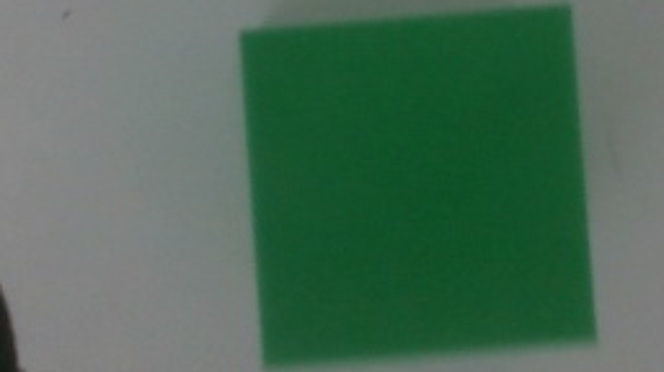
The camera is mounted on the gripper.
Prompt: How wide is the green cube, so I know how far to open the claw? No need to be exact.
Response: 5cm

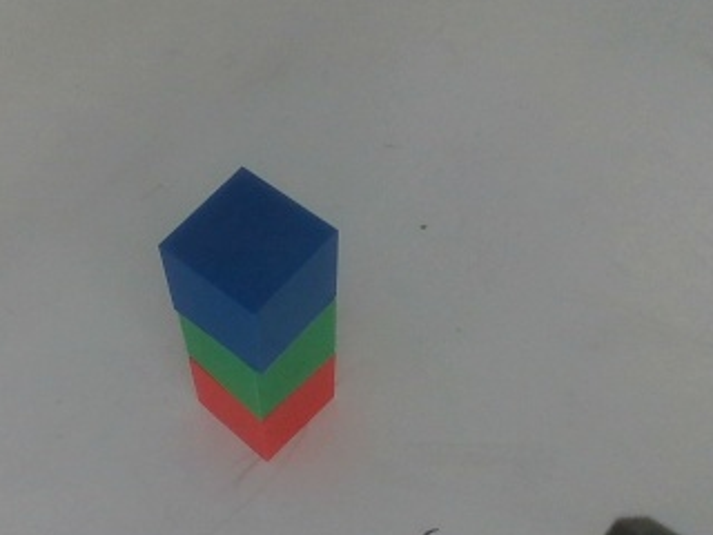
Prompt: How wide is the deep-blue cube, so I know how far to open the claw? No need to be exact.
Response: 7cm

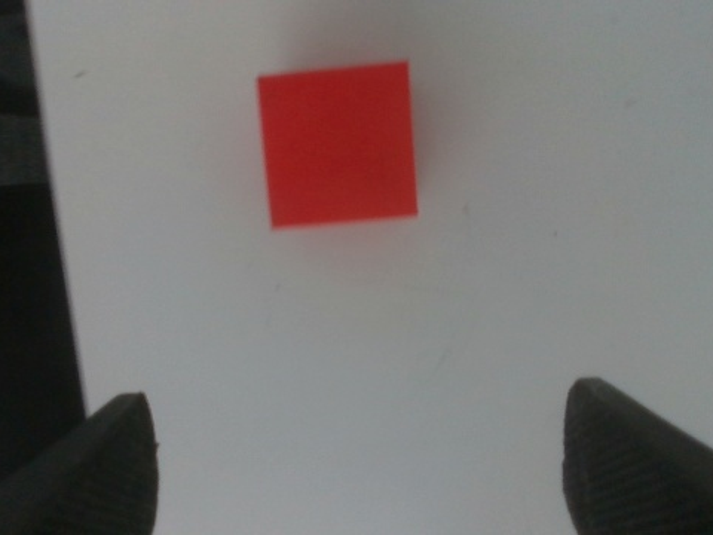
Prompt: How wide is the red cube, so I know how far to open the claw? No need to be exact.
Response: 5cm

